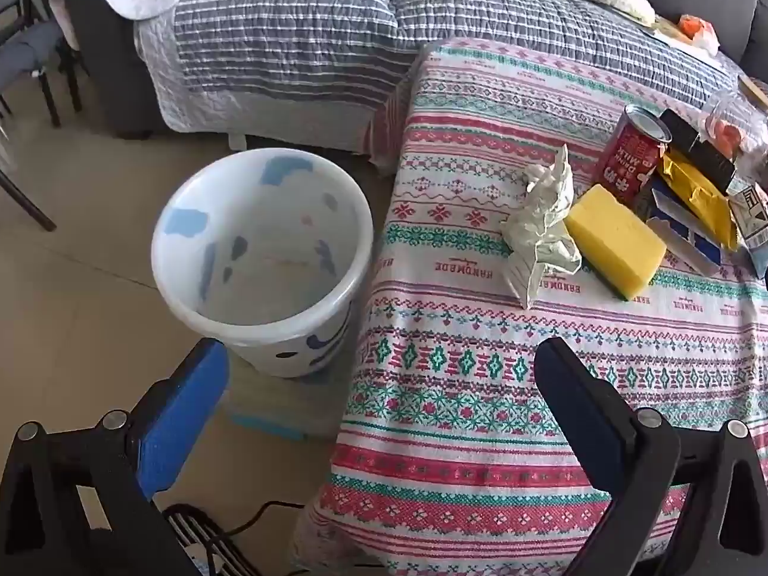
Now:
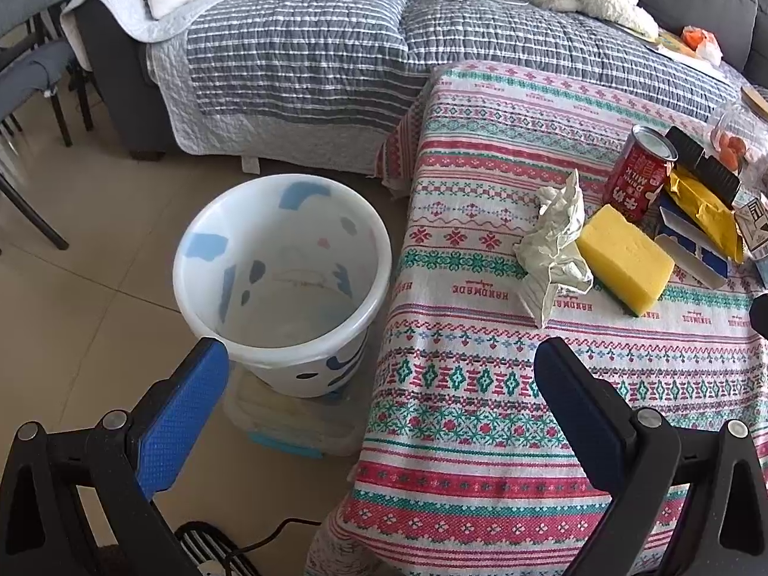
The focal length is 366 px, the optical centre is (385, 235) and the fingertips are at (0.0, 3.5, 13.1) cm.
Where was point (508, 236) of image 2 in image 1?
[494, 213]
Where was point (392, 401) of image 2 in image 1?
[370, 381]
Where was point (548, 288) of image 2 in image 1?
[534, 267]
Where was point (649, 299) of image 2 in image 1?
[640, 283]
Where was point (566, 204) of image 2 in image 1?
[555, 181]
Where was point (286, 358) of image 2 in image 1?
[265, 336]
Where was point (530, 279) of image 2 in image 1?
[516, 257]
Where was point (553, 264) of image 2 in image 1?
[539, 242]
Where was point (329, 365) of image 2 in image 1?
[309, 344]
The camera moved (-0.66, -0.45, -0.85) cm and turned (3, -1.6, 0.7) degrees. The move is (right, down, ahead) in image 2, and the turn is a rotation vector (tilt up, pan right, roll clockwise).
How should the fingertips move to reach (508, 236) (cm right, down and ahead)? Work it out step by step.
In image 1: (494, 213)
Lens distortion: small
With the camera's turn undone = (494, 213) rotated by (-3, 1.6, -0.7) degrees = (505, 231)
Disparity in y = 231 - 236 = -5 px, too small to triangulate
Estimated depth ≈ 28.4 cm
Right of the camera ≈ 10.0 cm
Down from the camera ≈ 0.1 cm
From the fingertips = (right, down, depth) - fingertips = (10.0, 0.1, 28.4) - (0.0, 3.5, 13.1) = (10.0, -3.4, 15.3) cm
Between the fingers? no
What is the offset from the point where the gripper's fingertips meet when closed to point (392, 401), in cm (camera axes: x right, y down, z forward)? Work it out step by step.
In image 1: (370, 381)
Lens distortion: too large to triangulate
Estimated depth ≈ 20.6 cm
Right of the camera ≈ 0.5 cm
Down from the camera ≈ 10.1 cm
From the fingertips = (right, down, depth) - fingertips = (0.5, 10.1, 20.6) - (0.0, 3.5, 13.1) = (0.5, 6.6, 7.5) cm
Between the fingers? no
